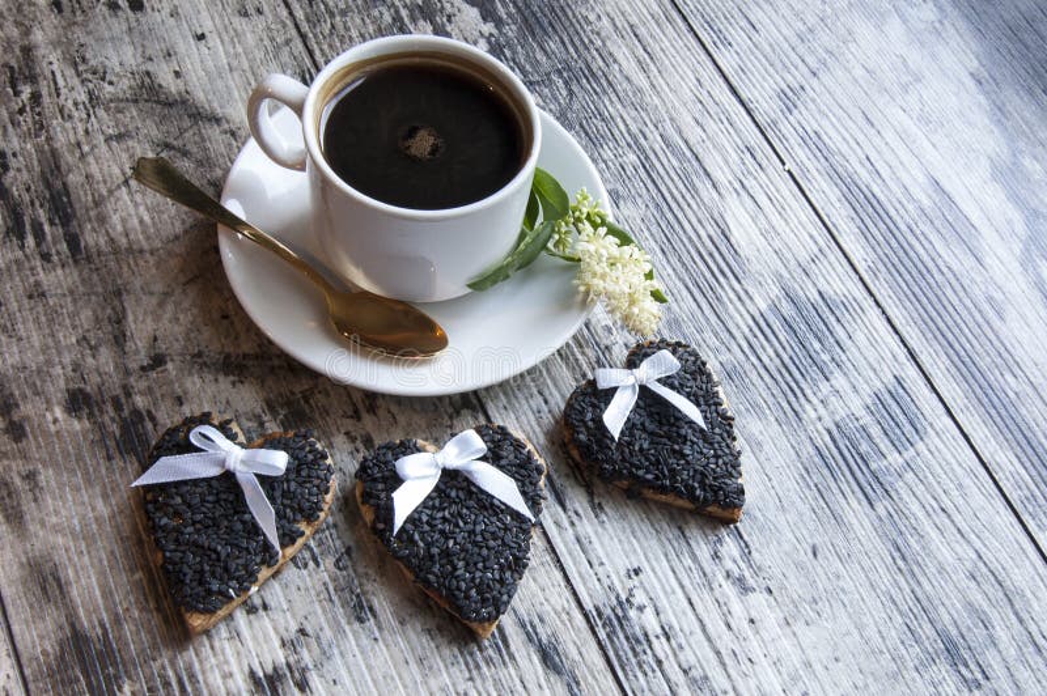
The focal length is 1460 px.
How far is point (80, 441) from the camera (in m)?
0.541
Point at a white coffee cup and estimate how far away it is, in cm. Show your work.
Position in the image: (386, 226)
Endpoints: (271, 75), (486, 268)
Span in the image = sqrt((486 - 271)^2 + (268 - 75)^2) = 289 px
Physical span: about 10.2 cm
Depth = focal length * physical span / span in the image = 1460 * 10.2 / 289 = 51.5 cm
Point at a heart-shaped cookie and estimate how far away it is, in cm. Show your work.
Position in the image: (225, 521)
Endpoints: (168, 589), (312, 435)
Span in the image = sqrt((312 - 168)^2 + (589 - 435)^2) = 211 px
Physical span: about 7.5 cm
Depth = focal length * physical span / span in the image = 1460 * 7.5 / 211 = 51.9 cm
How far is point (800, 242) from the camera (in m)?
0.612
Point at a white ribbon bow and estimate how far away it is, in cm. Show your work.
Position in the image: (223, 463)
Endpoints: (161, 457), (275, 513)
Span in the image = sqrt((275 - 161)^2 + (513 - 457)^2) = 127 px
Physical span: about 4.5 cm
Depth = focal length * physical span / span in the image = 1460 * 4.5 / 127 = 51.7 cm
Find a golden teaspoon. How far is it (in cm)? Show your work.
Position in the image: (340, 304)
Endpoints: (136, 162), (435, 353)
Span in the image = sqrt((435 - 136)^2 + (353 - 162)^2) = 355 px
Physical span: about 13.1 cm
Depth = focal length * physical span / span in the image = 1460 * 13.1 / 355 = 53.9 cm
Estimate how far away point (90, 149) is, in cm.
58.9
